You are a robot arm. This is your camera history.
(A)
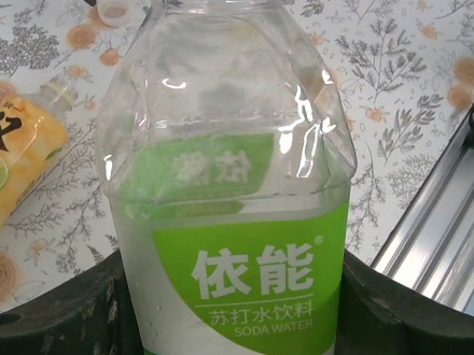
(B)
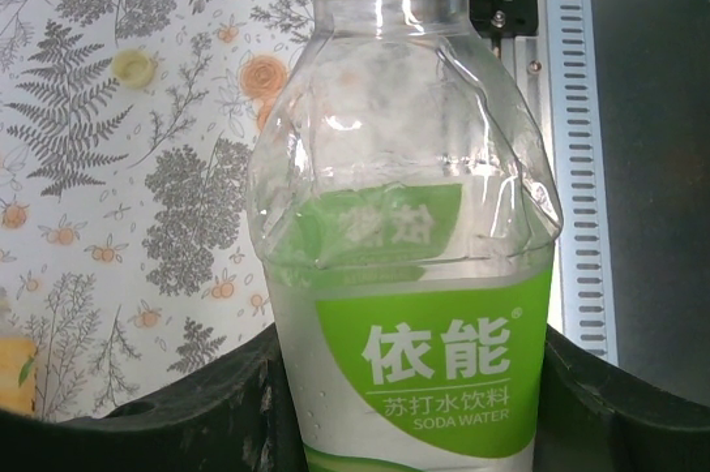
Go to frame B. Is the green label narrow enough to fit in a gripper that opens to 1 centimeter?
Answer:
No.
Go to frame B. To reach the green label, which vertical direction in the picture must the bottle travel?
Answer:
Down.
